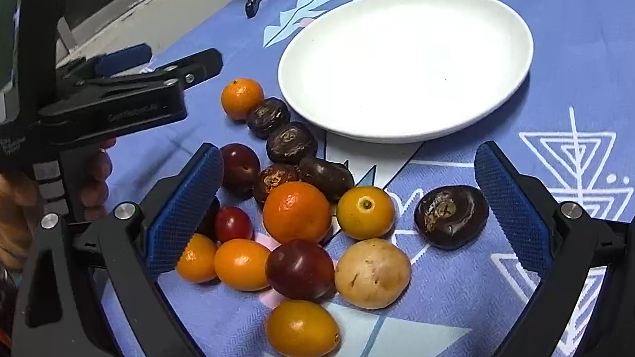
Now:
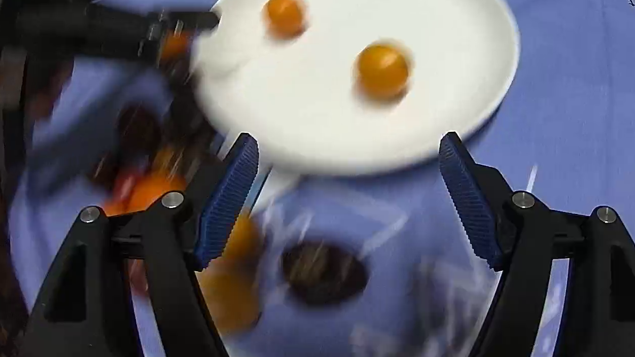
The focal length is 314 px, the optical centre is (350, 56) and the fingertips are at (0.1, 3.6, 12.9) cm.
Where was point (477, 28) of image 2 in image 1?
[494, 29]
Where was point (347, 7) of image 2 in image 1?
[386, 42]
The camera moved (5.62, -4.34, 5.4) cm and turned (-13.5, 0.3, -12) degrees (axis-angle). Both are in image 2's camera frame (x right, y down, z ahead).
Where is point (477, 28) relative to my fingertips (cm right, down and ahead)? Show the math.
Match in image 1: (494, 29)
Lens distortion: too large to triangulate
Estimated depth ≈ 24.8 cm
Right of the camera ≈ 10.7 cm
Down from the camera ≈ -2.4 cm
From the fingertips = (right, down, depth) - fingertips = (10.7, -2.4, 24.8) - (0.1, 3.6, 12.9) = (10.6, -6.0, 11.9) cm
Between the fingers? no
